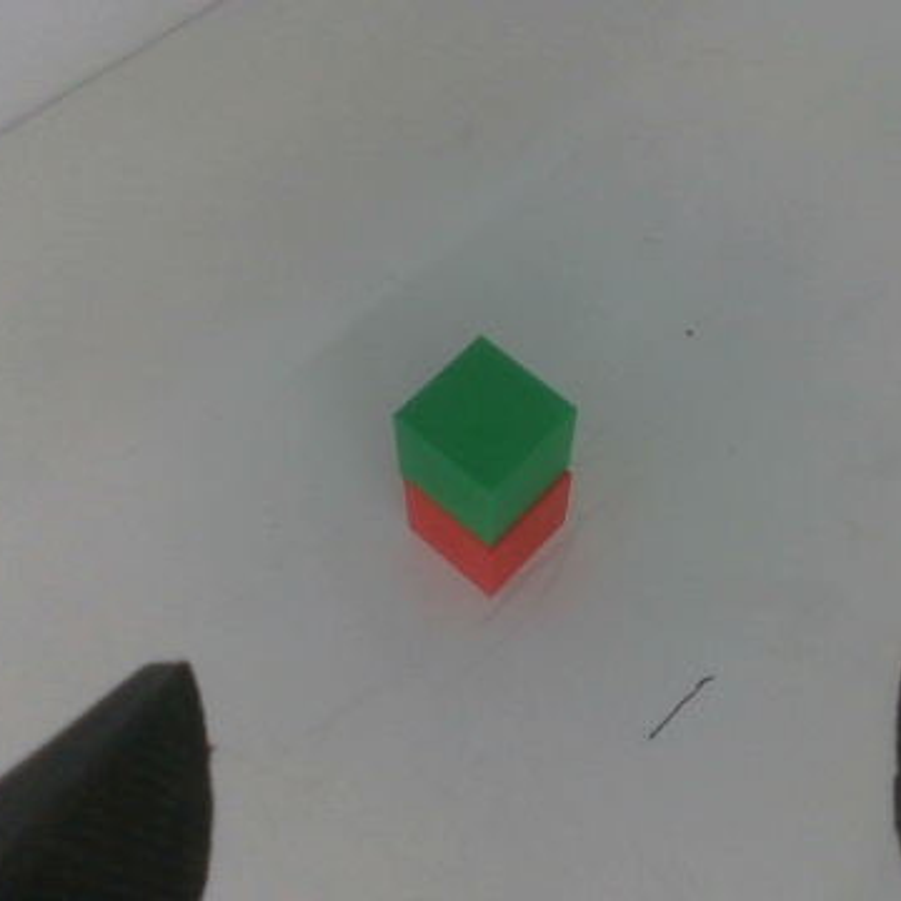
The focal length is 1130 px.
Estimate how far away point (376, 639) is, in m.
0.495
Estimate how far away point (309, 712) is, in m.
0.478
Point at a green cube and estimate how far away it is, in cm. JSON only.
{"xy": [486, 421], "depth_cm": 41.7}
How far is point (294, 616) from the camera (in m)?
0.501
